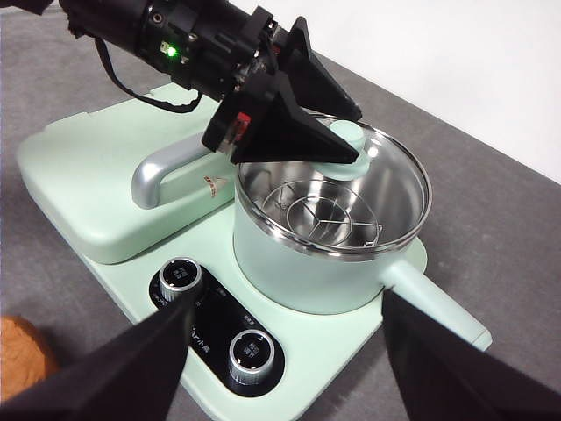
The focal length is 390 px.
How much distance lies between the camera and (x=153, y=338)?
0.092 m

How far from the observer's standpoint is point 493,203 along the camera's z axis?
54.9 centimetres

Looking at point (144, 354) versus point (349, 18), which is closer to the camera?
point (144, 354)

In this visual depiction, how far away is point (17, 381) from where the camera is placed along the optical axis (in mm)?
276

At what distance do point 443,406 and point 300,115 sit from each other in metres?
0.199

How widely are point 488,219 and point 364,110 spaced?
0.879ft

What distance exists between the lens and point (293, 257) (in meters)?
0.285

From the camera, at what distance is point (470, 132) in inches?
26.15

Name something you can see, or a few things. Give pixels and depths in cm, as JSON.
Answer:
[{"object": "small steamer", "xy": [323, 264], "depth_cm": 28.1}]

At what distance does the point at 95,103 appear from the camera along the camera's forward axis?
58.0 cm

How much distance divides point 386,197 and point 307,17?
0.567 metres

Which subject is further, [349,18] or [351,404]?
[349,18]

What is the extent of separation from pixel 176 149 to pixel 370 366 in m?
0.263

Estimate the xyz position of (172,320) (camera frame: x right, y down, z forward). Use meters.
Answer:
(-0.030, 0.029, 0.102)

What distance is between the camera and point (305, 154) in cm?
27.1

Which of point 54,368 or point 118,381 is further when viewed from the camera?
point 54,368

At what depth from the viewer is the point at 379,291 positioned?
356 mm

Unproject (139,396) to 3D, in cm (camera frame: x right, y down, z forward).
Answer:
(-3.2, 4.1, 8.7)
